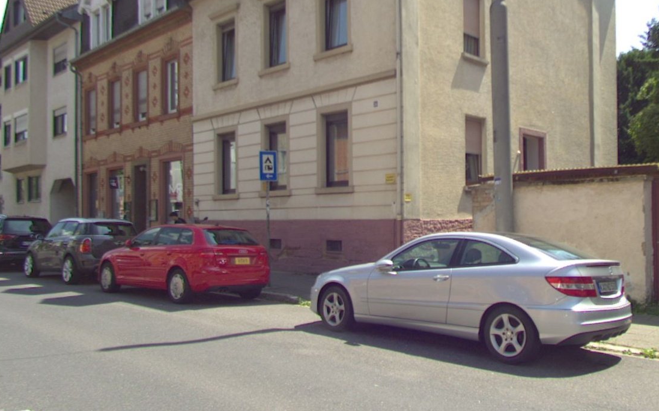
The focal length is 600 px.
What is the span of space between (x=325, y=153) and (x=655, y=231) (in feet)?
26.4

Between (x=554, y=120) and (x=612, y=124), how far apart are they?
4879 mm

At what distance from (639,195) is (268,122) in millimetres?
10066

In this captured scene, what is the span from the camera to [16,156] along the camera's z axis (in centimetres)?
3081

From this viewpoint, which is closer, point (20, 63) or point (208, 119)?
point (208, 119)

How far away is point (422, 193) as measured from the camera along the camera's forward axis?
13.3 m

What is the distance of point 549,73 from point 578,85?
6.26ft

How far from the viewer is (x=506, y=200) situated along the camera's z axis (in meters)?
10.4

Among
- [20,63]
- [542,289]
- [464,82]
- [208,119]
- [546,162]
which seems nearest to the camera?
[542,289]

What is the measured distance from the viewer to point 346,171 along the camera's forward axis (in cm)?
1499

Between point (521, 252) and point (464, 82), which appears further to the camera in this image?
point (464, 82)

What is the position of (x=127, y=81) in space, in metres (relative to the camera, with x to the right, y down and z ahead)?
(-7.38, -4.44, 22.98)

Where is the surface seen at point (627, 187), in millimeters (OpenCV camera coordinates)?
(4705, -279, 9032)

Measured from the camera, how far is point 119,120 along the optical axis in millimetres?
23471

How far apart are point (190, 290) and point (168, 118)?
35.8 ft

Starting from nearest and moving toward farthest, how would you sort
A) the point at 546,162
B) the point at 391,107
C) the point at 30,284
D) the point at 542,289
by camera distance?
1. the point at 542,289
2. the point at 391,107
3. the point at 30,284
4. the point at 546,162

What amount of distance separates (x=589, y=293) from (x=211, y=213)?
46.0 ft

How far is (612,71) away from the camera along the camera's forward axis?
21.1 metres

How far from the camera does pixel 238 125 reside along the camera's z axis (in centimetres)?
1740

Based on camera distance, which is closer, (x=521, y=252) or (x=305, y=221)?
(x=521, y=252)

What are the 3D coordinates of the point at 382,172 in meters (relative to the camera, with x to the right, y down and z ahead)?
(1.20, -0.71, 13.16)

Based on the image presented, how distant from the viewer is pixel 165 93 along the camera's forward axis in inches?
825

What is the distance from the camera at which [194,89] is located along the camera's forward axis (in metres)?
19.3
